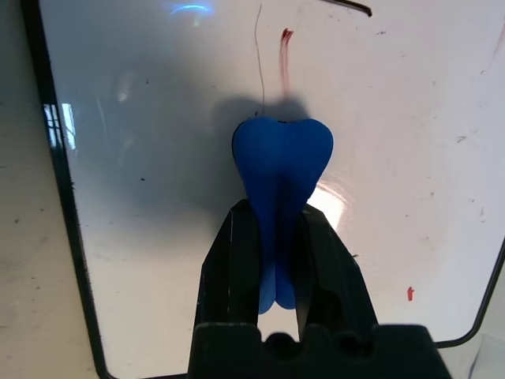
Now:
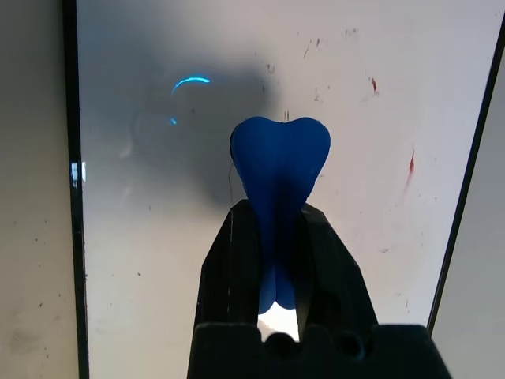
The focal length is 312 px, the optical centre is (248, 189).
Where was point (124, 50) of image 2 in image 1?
out of view
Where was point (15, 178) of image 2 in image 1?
out of view
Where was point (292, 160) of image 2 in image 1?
moved
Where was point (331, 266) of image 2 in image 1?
on the gripper
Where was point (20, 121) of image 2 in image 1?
out of view
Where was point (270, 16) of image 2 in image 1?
out of view
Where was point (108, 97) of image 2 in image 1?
out of view
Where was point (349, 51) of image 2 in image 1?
out of view
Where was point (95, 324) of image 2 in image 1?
[96, 250]
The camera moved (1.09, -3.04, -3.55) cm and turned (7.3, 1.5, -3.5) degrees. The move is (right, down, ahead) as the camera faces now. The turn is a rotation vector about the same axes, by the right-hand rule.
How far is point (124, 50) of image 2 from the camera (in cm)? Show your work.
Match in image 1: out of view, so can't triangulate
Depth by eye ~ 12.3 cm
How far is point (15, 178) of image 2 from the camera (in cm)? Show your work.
Match in image 1: out of view, so can't triangulate
Depth by eye ~ 11.1 cm
